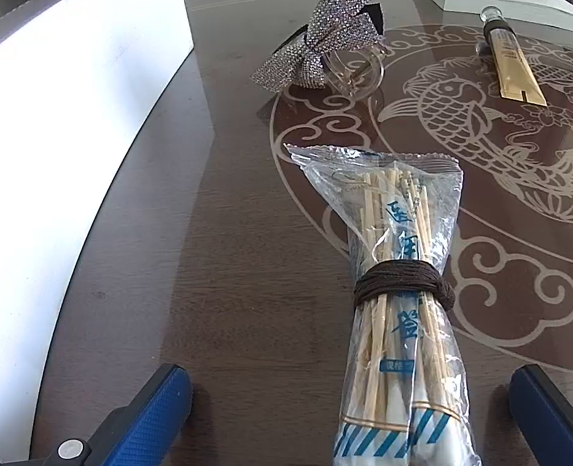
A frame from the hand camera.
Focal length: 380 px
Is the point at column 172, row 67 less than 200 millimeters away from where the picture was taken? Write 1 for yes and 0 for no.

0

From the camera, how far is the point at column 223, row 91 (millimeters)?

243 millimeters

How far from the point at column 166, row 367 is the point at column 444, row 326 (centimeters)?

8.2 centimeters

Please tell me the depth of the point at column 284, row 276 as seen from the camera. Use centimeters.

14.2 centimeters

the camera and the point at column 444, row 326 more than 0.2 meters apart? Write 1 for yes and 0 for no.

0

